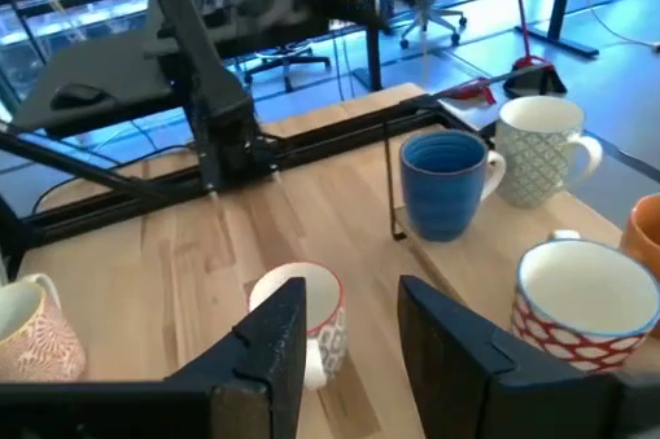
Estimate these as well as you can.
**Question:** How far does the hand have to reach forward to get level with the grey-patterned white mug located at (541, 137) in inches?
**Answer:** The remaining forward travel before the fingers are even with the grey-patterned white mug located at (541, 137) is 13 inches.

**Question:** For the next grasp on the grey-patterned white mug located at (541, 137), shift left or shift right?
**Answer:** Measured against the claw, the grey-patterned white mug located at (541, 137) lies right.

